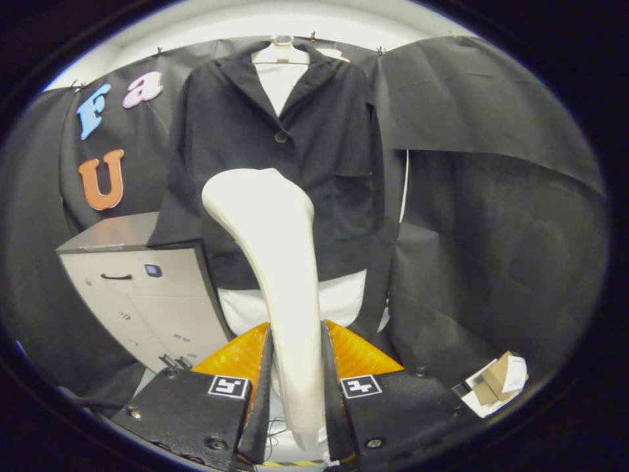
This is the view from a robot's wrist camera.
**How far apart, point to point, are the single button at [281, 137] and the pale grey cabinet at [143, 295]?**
The pale grey cabinet at [143, 295] lies at a distance from the single button at [281, 137] of about 50.4 cm.

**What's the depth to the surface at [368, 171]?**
Relative to the camera, the surface at [368, 171] sits at a depth of 40.1 cm.

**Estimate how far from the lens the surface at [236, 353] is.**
The camera sees the surface at [236, 353] at a depth of 9.2 cm.

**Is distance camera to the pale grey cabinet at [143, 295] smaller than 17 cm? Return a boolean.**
False

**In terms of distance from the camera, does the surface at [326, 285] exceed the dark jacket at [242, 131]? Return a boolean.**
True

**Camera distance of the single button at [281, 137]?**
The distance from the camera to the single button at [281, 137] is 33.0 cm.

